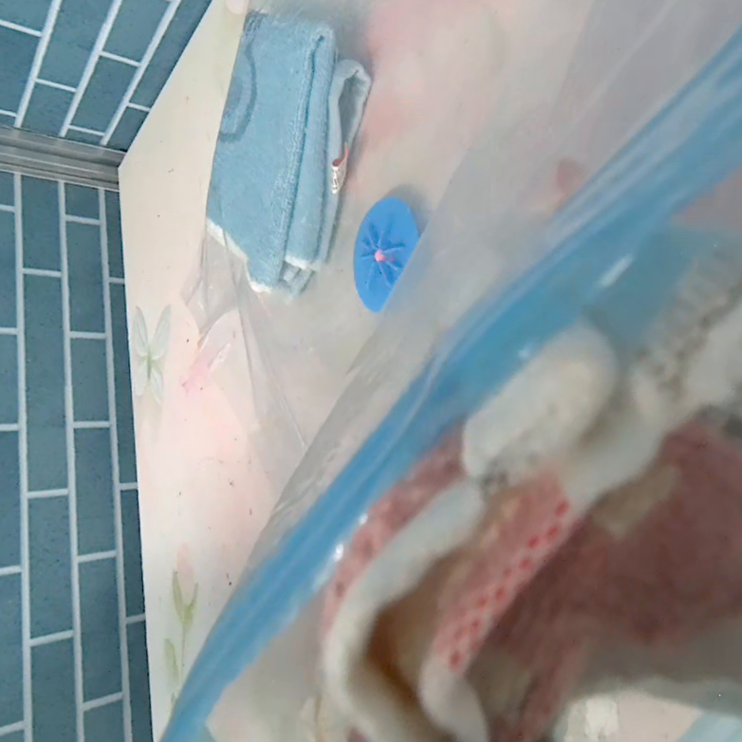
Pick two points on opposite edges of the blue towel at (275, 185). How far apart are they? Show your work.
Physical span ≈ 15.7 cm
Opposite edges: (253, 286), (313, 23)
Span in pixels = √((313 − 253)² + (286 − 23)²) = 270 px
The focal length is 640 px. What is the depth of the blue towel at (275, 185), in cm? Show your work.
Distance from the camera = focal length × physical span / span in pixels = 640 × 15.7 / 270 = 37.2 cm
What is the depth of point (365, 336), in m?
0.338
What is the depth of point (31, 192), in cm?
68.1
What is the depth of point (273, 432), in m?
0.415
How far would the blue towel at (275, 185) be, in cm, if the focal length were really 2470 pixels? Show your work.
Distance from the camera = focal length × physical span / span in pixels = 2470 × 15.7 / 270 = 143.6 cm
